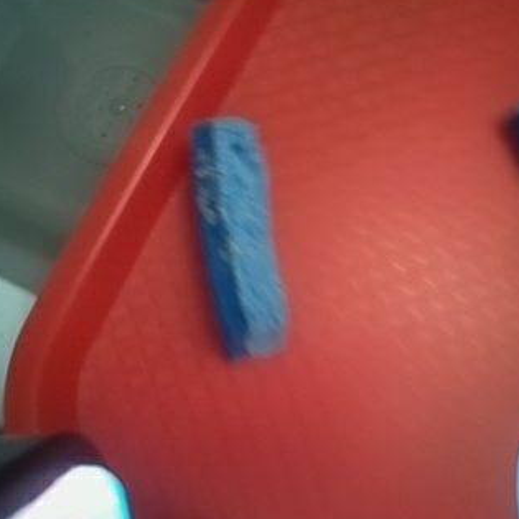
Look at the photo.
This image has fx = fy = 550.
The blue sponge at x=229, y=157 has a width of 0.8 inches.
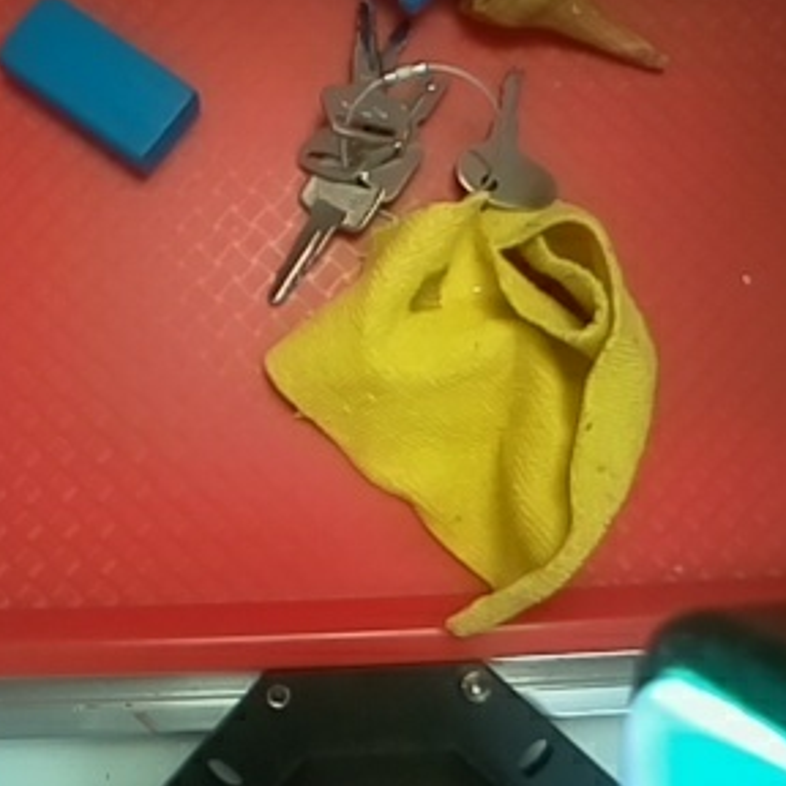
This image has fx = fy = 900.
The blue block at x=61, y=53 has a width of 1.2 inches.
